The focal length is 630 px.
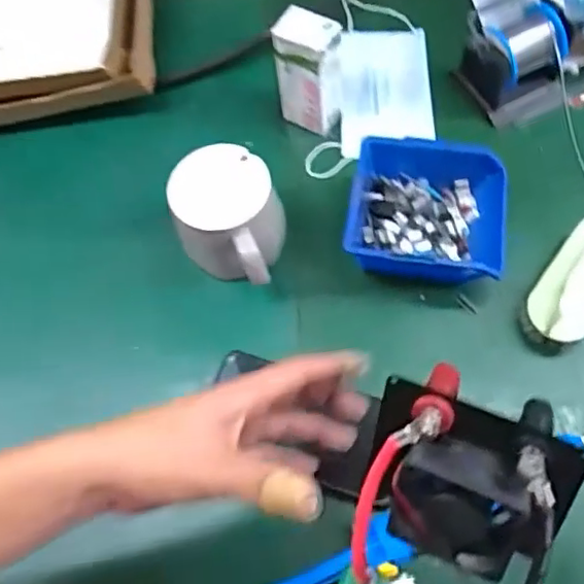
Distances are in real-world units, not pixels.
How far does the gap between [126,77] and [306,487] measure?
452 mm

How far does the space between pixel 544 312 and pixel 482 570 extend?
0.782ft

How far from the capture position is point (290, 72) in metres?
0.568

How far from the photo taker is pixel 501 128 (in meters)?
0.620

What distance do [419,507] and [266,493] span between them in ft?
0.250

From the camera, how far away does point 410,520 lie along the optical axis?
0.329m

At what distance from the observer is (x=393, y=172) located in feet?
1.870

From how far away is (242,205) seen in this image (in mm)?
502

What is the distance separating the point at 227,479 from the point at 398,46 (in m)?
0.520

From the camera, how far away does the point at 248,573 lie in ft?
1.571

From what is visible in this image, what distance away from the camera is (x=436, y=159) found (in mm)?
550

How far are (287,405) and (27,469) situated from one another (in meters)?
0.153

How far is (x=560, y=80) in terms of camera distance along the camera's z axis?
1.936 feet

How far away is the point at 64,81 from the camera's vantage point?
605 mm

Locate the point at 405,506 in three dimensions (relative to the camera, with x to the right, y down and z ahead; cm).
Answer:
(5.8, 10.4, 32.5)

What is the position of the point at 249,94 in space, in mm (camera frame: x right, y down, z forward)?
(-43, -211, 642)

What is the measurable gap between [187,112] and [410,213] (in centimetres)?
27.2

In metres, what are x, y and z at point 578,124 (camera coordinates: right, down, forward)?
(0.289, -0.171, 0.600)
